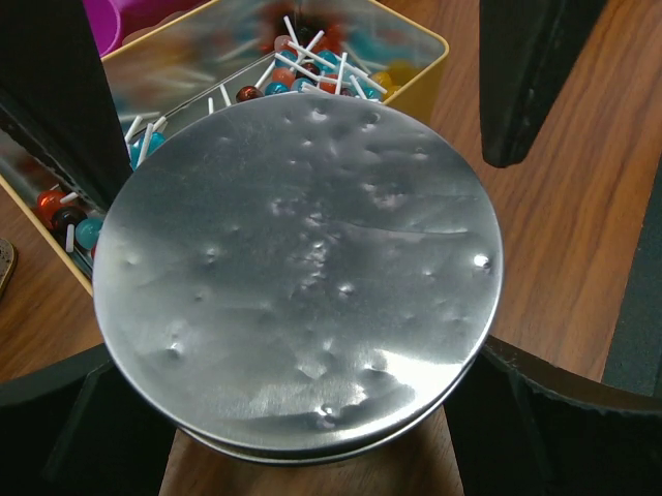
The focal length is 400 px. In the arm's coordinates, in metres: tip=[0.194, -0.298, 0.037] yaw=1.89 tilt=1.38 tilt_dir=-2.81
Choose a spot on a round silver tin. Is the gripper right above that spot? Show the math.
Round silver tin: pixel (300, 278)
Going straight down, the gripper lands at: (315, 317)
Gap right in the picture ≈ 0.003 m
Gap up in the picture ≈ -0.020 m, after correcting for the viewing angle (in raw pixels, the point is above the landing spot)
Picture right, in the arm's axes = (cos(yaw), sin(yaw)) = (cos(1.89), sin(1.89)) = (-0.314, 0.949)
Picture up, in the arm's axes = (-sin(yaw), cos(yaw)) = (-0.949, -0.314)
Move = gap right * picture right + gap up * picture up = 0.003 * (-0.314, 0.949) + (-0.020) * (-0.949, -0.314) = (0.018, 0.009) m
Goal = tip + move = (0.194, -0.298) + (0.018, 0.009) = (0.212, -0.289) m
Distance to move = sqrt(0.018^2 + 0.009^2) = 0.02012 m
Lined up (within 0.02 m)? 0.02012 >= 0.02, so no
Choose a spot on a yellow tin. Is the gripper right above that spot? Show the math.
Yellow tin: pixel (424, 81)
Going straight down, the gripper lands at: (315, 317)
Gap right in the picture ≈ 0.050 m
Gap up in the picture ≈ 0.110 m
Picture right, in the arm's axes = (cos(yaw), sin(yaw)) = (cos(1.89), sin(1.89)) = (-0.314, 0.949)
Picture up, in the arm's axes = (-sin(yaw), cos(yaw)) = (-0.949, -0.314)
Move = gap right * picture right + gap up * picture up = 0.050 * (-0.314, 0.949) + 0.110 * (-0.949, -0.314) = (-0.120, 0.013) m
Goal = tip + move = (0.194, -0.298) + (-0.120, 0.013) = (0.074, -0.285) m
Distance to move = sqrt((-0.120)^2 + 0.013^2) = 0.121 m
Lined up (within 0.02 m)? 0.121 >= 0.02, so no
